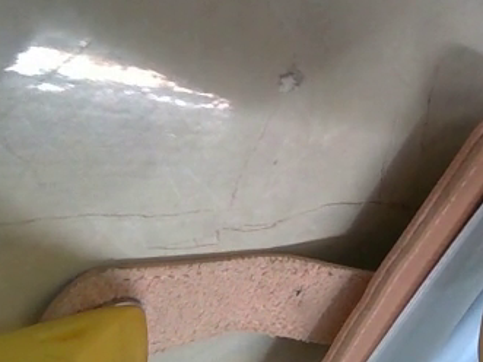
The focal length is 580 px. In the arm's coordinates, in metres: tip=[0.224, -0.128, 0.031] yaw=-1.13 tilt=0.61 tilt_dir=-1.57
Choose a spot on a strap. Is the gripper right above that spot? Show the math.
Strap: at (231, 294)
Where the gripper would land: (255, 256)
Error right in the picture ~ -0.006 m
Error up in the picture ~ -0.007 m
Picture right, in the arm's axes = (cos(yaw), sin(yaw)) = (cos(-1.13), sin(-1.13)) = (0.427, -0.904)
Picture up, in the arm's axes = (-sin(yaw), cos(yaw)) = (0.904, 0.427)
Move = error right * picture right + error up * picture up = -0.006 * (0.427, -0.904) + (-0.007) * (0.904, 0.427) = (-0.009, 0.002) m
Goal = tip + move = (0.224, -0.128) + (-0.009, 0.002) = (0.215, -0.126) m
Length of the move = sqrt((-0.009)**2 + 0.002**2) = 0.009 m
Lined up (within 0.02 m)? 0.009 < 0.02, so yes
